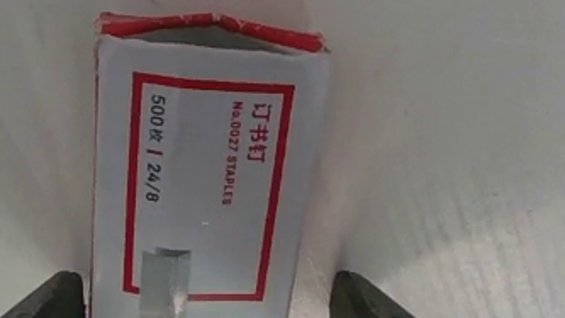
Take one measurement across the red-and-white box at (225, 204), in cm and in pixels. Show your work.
True span ≈ 3.7 cm
Endpoints: (94, 200), (306, 207)
Apparent span = √((306 - 94)² + (207 - 200)²) = 212 px
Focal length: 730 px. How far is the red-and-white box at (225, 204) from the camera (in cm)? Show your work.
Depth = focal length · true span / apparent span = 730 · 3.7 / 212 = 12.7 cm
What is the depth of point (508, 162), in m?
0.137
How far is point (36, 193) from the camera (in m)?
0.146
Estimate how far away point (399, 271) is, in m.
0.149
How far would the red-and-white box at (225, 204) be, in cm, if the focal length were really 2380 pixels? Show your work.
Depth = focal length · true span / apparent span = 2380 · 3.7 / 212 = 41.5 cm
